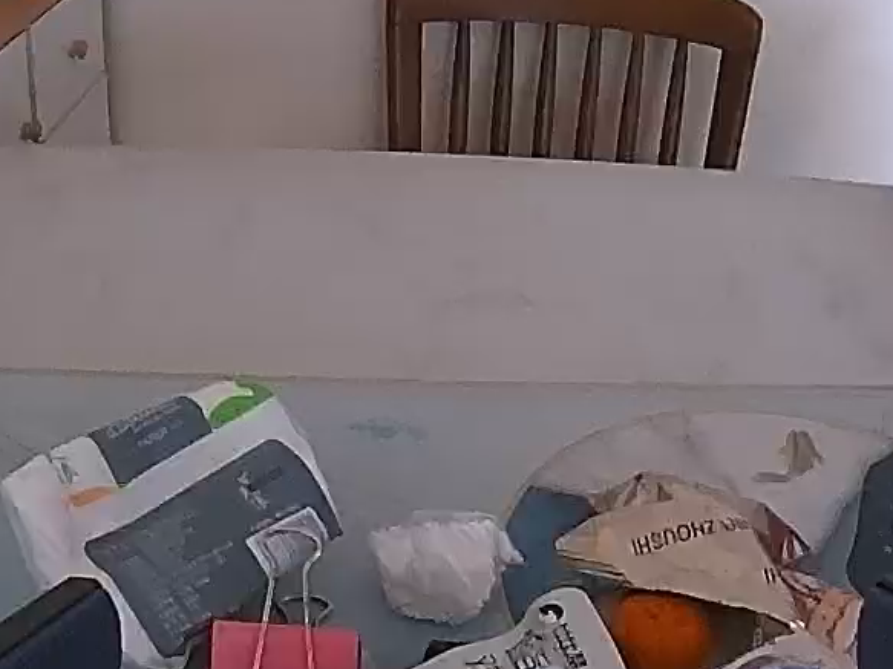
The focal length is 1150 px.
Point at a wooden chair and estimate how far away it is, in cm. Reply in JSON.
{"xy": [573, 58], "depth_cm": 141.3}
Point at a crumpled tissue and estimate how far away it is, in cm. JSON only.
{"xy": [440, 561], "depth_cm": 41.0}
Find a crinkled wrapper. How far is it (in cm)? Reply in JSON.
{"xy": [688, 544], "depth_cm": 40.4}
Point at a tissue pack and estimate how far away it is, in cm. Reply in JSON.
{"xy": [183, 502], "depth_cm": 40.8}
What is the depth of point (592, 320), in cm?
63.8
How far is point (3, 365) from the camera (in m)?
0.558
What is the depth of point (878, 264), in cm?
72.8
